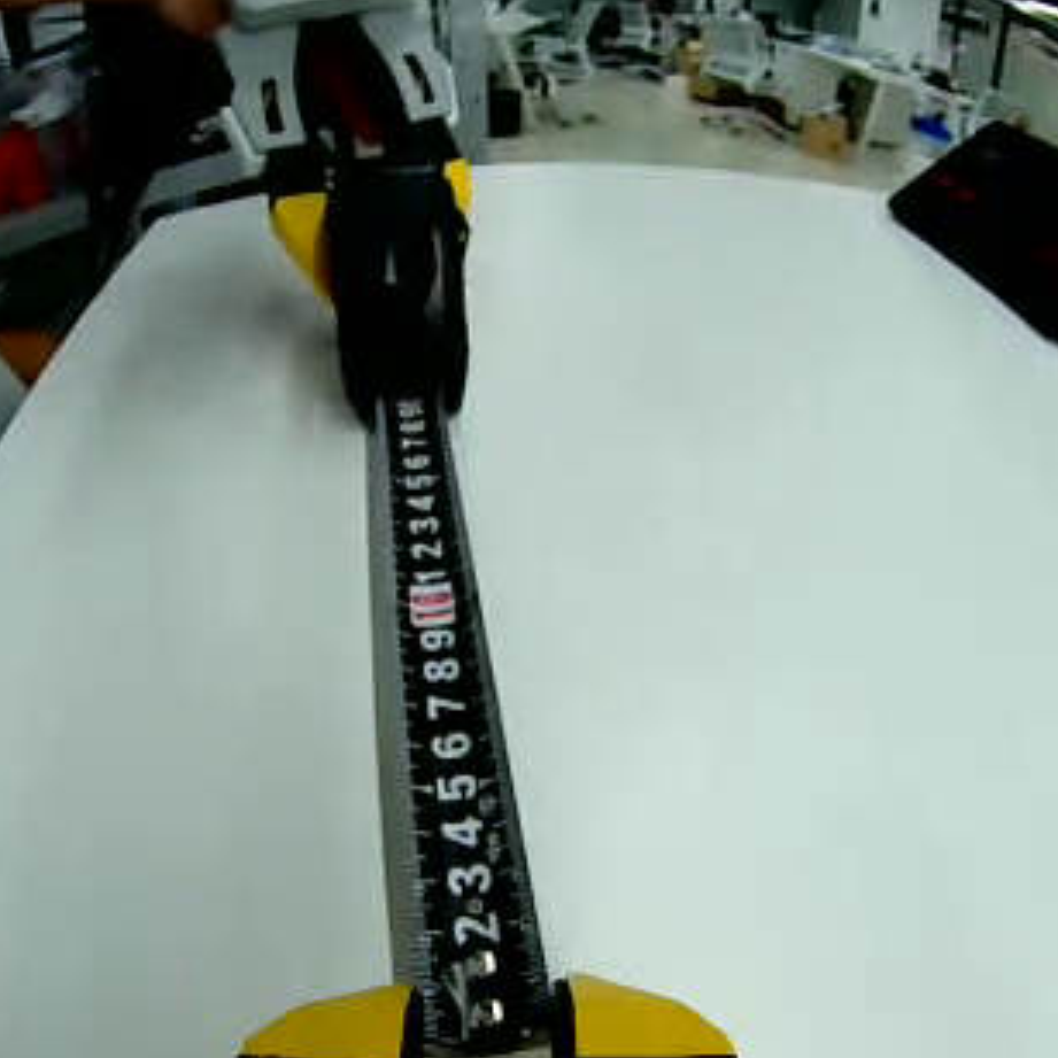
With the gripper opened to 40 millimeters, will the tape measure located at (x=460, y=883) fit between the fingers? Yes.
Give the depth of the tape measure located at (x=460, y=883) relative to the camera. 13.1 centimeters from the camera.
